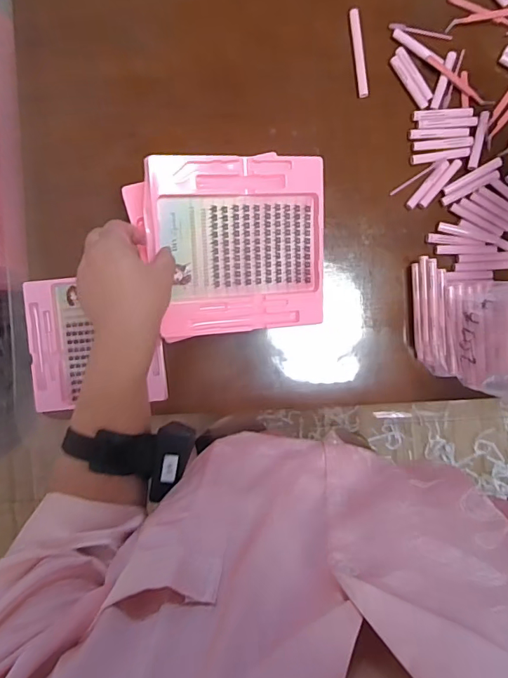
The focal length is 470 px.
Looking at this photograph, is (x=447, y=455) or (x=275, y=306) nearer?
(x=275, y=306)

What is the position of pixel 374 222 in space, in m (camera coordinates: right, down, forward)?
(0.181, -0.175, 0.704)

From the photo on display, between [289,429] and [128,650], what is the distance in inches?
51.26

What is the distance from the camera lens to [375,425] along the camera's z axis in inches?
59.84

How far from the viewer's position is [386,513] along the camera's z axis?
33.3 cm

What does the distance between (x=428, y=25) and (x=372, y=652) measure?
80.4cm

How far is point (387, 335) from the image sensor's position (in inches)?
28.43

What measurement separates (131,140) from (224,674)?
68.7 centimetres

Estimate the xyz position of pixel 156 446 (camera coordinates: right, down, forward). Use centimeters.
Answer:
(-8.8, 9.7, 42.2)

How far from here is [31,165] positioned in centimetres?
68.5

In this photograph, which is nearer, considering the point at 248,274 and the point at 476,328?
the point at 248,274

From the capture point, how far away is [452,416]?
1549 mm

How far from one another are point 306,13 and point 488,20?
0.274 meters

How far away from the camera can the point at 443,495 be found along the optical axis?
13.85 inches

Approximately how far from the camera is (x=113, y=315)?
41.3cm

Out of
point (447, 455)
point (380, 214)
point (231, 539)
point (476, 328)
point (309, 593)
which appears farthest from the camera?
point (447, 455)

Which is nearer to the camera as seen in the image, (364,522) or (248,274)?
(364,522)

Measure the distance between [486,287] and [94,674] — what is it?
2.063 ft

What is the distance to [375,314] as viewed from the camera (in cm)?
71.6

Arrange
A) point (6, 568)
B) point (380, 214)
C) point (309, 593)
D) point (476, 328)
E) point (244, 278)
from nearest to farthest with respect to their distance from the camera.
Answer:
point (309, 593), point (6, 568), point (244, 278), point (476, 328), point (380, 214)

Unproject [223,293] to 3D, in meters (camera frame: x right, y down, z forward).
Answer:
(-0.034, -0.052, 0.526)

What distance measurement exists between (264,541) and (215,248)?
31.4cm

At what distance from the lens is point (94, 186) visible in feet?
2.329
